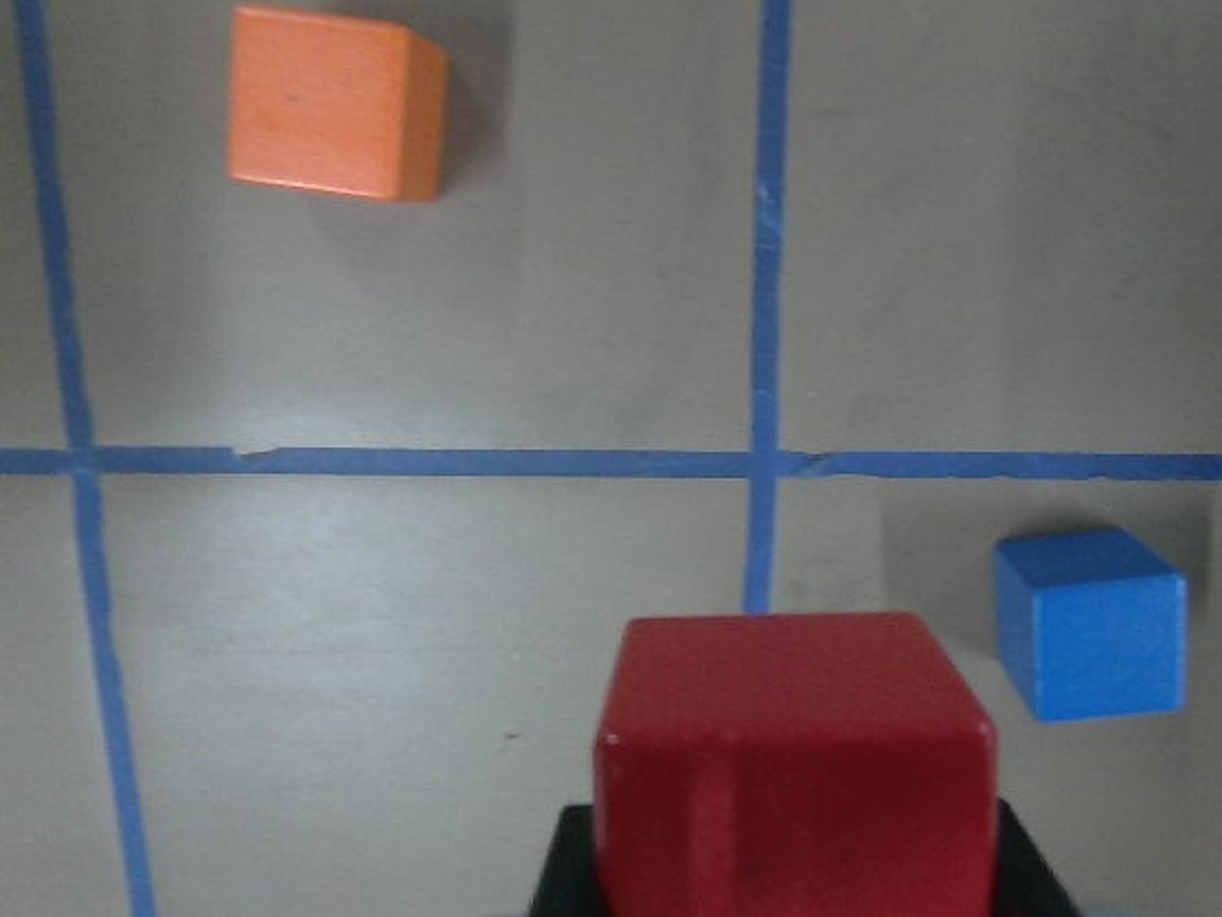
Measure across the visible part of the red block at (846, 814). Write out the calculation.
Real span ≈ 5.1 cm
Edges: (597, 814), (994, 814)
Span in the image = 994 - 597 = 397 px
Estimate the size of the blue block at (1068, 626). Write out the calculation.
Real span ≈ 6.3 cm
Edges: (999, 633), (1184, 616)
Span in the image = sqrt((1184 - 999)^2 + (633 - 616)^2) = 186 px
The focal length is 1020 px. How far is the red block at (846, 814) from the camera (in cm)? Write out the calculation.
Depth = focal length * real span / span in the image = 1020 * 5.1 / 397 = 13.1 cm
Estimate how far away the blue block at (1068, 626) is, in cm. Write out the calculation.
Depth = focal length * real span / span in the image = 1020 * 6.3 / 186 = 34.5 cm
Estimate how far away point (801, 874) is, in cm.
13.1
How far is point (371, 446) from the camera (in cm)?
36.0
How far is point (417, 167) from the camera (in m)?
0.316
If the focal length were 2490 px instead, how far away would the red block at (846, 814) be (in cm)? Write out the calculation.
Depth = focal length * real span / span in the image = 2490 * 5.1 / 397 = 32.0 cm
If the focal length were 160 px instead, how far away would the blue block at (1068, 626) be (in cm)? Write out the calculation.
Depth = focal length * real span / span in the image = 160 * 6.3 / 186 = 5.4 cm
